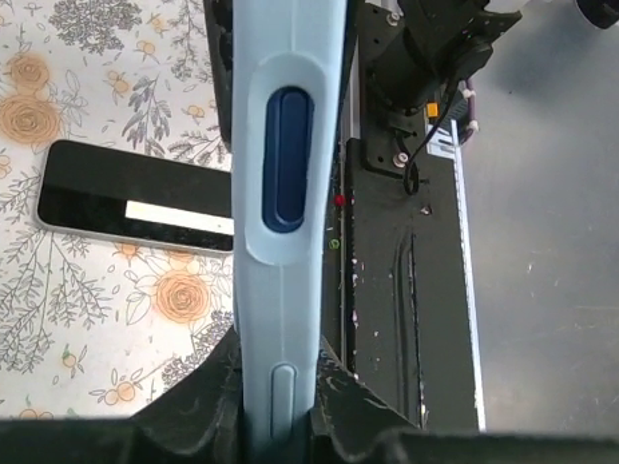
Of pixel (282,27) and pixel (502,146), nearest the camera position is pixel (282,27).
Pixel (277,179) has a depth from the camera of 6.7 centimeters.
From the camera's viewpoint, the farther of pixel (256,286) and pixel (485,424) is pixel (485,424).
The range from the camera to pixel (265,264) is 7.2 centimeters.
The camera sees pixel (39,280) at a depth of 33.8 centimeters.
